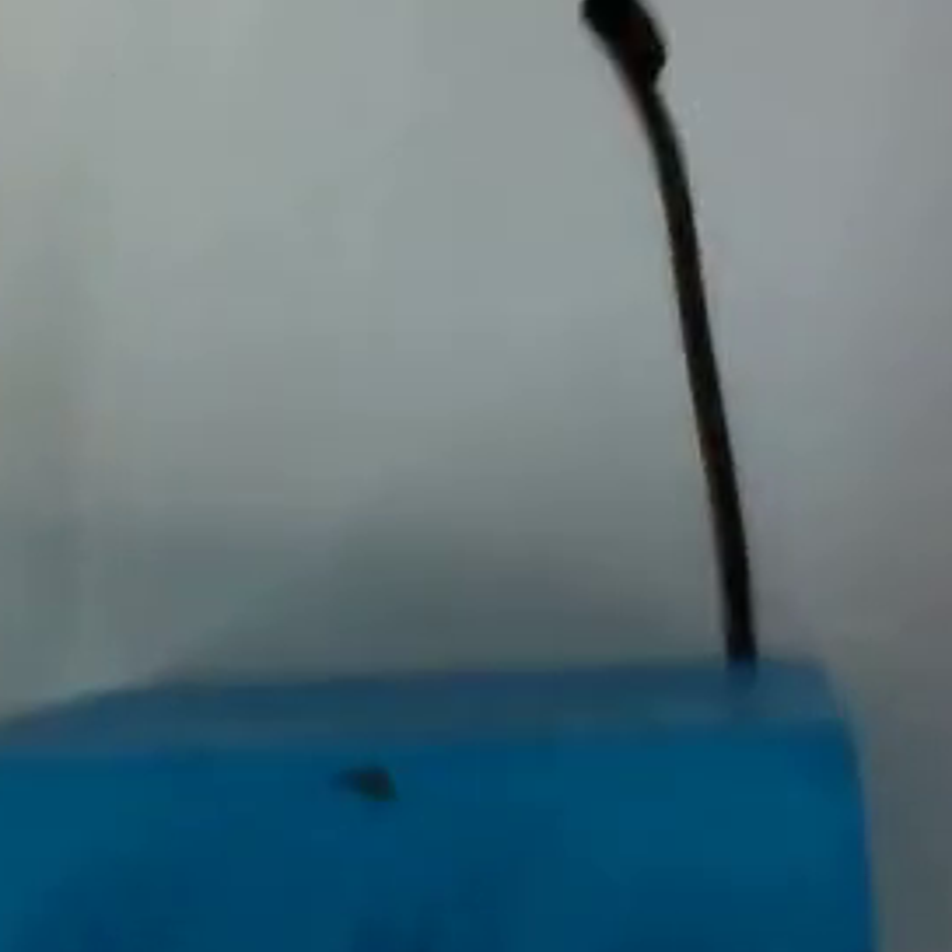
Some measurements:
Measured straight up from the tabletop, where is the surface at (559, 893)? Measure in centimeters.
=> 4.8
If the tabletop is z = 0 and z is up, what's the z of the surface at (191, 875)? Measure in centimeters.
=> 4.8
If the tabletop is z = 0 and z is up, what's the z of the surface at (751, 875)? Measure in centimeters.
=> 4.7
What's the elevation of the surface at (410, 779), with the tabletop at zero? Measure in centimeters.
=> 4.8
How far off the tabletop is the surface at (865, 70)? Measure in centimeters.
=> 0.0
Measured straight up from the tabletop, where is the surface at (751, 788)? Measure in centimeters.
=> 4.7
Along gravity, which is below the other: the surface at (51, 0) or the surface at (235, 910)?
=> surface at (51, 0)
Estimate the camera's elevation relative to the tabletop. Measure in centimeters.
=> 15.5
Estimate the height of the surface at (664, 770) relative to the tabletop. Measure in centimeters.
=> 4.7
